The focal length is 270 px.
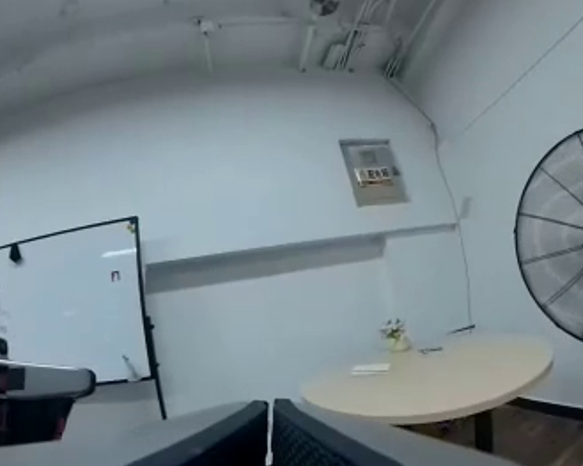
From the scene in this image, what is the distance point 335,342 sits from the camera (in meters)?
1.68

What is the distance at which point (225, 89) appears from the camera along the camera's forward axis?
205.3 cm

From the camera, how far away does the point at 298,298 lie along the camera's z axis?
5.697ft

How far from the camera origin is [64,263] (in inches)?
50.28

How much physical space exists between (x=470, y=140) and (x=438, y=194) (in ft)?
1.57

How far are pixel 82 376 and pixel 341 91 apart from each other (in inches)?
100.31

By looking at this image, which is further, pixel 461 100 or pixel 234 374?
pixel 461 100

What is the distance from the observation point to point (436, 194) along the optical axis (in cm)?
204.5

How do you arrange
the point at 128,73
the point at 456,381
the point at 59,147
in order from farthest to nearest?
the point at 128,73 → the point at 59,147 → the point at 456,381

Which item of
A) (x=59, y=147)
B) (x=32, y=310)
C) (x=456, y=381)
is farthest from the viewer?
(x=59, y=147)

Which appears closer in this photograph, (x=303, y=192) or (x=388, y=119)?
(x=303, y=192)

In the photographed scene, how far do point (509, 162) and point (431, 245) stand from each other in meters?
0.81

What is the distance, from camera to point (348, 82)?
2.30 meters

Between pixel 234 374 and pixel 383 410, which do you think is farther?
pixel 234 374

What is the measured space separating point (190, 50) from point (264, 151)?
3.598ft

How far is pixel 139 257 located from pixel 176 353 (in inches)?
25.22

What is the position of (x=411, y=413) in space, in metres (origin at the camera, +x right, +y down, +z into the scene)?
(0.282, 0.400, 0.502)

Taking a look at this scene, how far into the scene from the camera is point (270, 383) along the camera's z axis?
59.88 inches

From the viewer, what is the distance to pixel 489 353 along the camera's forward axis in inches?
32.56

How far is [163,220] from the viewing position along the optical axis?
160.5 centimetres

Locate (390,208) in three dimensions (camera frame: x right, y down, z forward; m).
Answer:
(0.716, -0.189, 1.914)

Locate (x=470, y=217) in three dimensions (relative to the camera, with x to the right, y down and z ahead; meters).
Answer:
(1.404, -0.158, 1.939)

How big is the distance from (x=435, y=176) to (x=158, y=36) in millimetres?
2417
